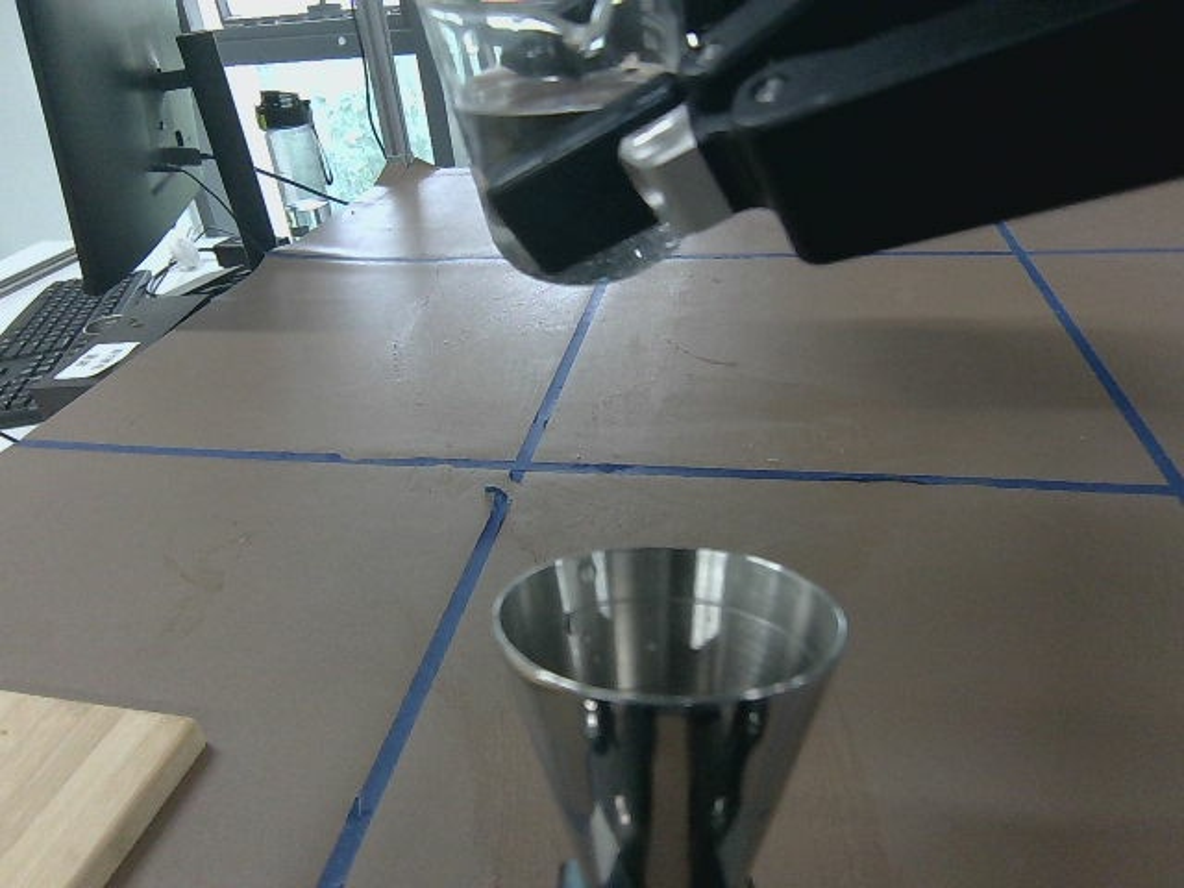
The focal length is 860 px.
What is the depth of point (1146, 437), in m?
0.545
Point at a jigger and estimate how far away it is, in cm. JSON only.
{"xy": [672, 735], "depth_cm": 18.7}
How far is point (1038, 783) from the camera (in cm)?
34.3
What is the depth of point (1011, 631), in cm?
41.3
